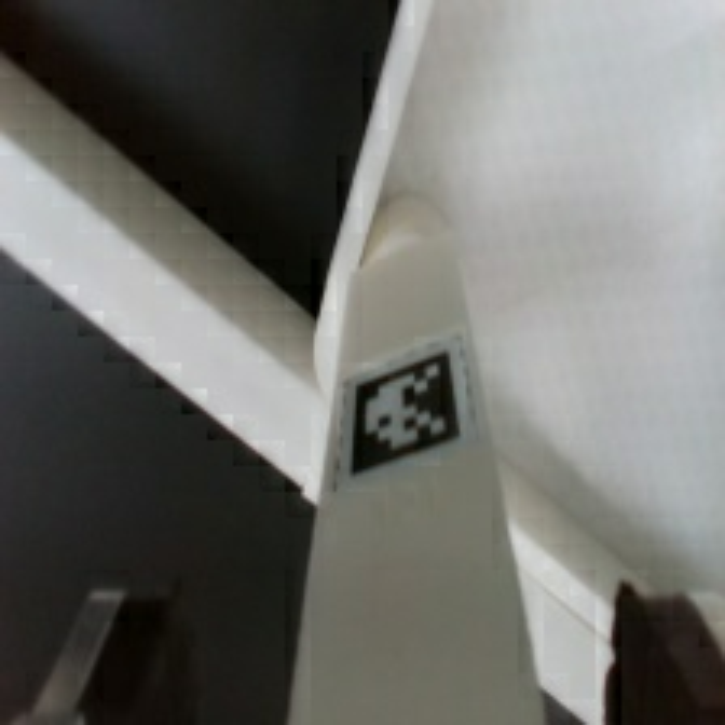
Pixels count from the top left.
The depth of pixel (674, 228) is 17.0 cm.
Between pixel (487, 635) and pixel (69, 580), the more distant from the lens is pixel (69, 580).
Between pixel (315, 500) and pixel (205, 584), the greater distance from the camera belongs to pixel (205, 584).
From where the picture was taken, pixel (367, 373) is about 11.0 cm away.
